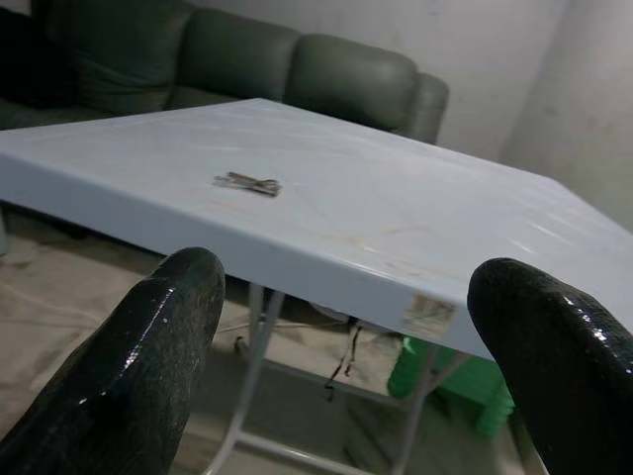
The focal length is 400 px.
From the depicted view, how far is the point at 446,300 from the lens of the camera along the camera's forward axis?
0.915ft

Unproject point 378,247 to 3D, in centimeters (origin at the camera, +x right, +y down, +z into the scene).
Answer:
(4.3, 1.0, 31.4)

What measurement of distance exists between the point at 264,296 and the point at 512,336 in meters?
0.74

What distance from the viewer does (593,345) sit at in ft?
0.21

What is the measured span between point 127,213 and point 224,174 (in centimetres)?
11.1

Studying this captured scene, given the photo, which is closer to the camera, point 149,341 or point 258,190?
point 149,341

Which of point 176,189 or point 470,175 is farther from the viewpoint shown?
point 470,175

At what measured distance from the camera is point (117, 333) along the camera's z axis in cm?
6.2

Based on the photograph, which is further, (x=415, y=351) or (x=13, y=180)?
(x=415, y=351)

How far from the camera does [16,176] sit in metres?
0.32

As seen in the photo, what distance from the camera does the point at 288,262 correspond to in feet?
0.97

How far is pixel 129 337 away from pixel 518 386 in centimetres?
7.5

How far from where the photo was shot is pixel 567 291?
76 millimetres

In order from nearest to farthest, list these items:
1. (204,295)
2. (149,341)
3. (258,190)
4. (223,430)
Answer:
(149,341), (204,295), (258,190), (223,430)

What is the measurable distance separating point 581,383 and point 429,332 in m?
0.23

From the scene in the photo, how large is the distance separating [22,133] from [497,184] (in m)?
0.67

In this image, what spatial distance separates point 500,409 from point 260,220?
111.0 centimetres

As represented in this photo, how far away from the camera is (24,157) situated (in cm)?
31.1

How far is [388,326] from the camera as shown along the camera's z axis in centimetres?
29.4

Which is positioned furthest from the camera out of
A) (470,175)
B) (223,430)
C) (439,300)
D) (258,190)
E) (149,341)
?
(223,430)

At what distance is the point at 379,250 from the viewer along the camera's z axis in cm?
30.8

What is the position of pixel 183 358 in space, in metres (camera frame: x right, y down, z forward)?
(-0.026, 0.023, 0.074)

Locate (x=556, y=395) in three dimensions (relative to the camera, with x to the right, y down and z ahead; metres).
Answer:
(0.041, 0.028, 0.071)
